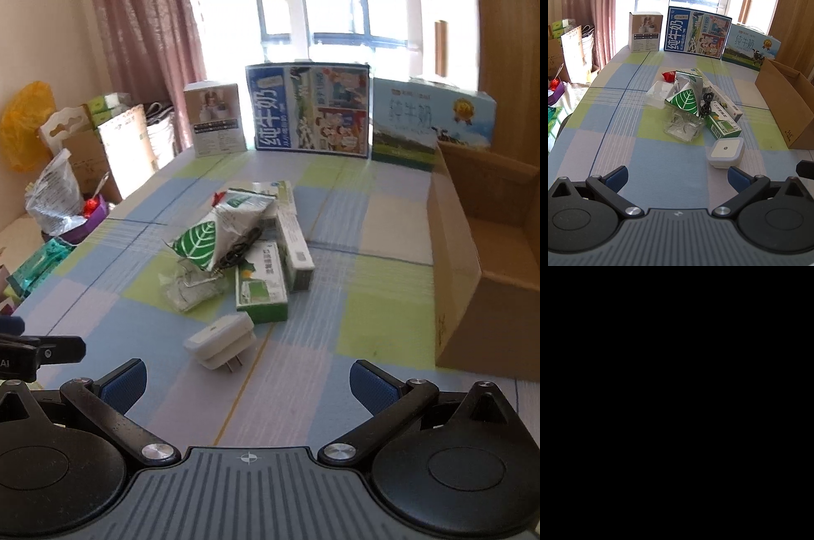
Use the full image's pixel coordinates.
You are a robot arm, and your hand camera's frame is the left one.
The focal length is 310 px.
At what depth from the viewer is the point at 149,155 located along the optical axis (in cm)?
145.1

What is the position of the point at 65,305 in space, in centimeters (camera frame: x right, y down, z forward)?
(-30.4, 5.0, 39.1)

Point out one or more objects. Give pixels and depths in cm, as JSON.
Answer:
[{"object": "white plug", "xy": [220, 339], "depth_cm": 26.8}, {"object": "open cardboard box", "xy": [498, 265], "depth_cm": 38.4}]

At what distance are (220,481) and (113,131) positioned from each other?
4.600 feet

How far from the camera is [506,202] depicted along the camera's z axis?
16.79 inches

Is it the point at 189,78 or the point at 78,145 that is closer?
the point at 78,145

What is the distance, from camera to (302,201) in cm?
54.4

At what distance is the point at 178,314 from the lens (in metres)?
0.369

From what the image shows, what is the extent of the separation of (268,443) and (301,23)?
1840mm

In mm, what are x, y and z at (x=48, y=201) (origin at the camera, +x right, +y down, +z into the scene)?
(-891, -296, 1010)

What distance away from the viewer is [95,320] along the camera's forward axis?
1.201 ft

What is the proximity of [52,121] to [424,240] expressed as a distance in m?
1.631

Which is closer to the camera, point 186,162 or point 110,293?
point 110,293

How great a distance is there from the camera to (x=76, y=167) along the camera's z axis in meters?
1.125

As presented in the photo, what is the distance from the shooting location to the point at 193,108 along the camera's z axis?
2.148ft

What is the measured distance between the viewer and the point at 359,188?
0.569 meters

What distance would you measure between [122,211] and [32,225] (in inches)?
41.87

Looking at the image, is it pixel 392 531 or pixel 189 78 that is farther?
pixel 189 78
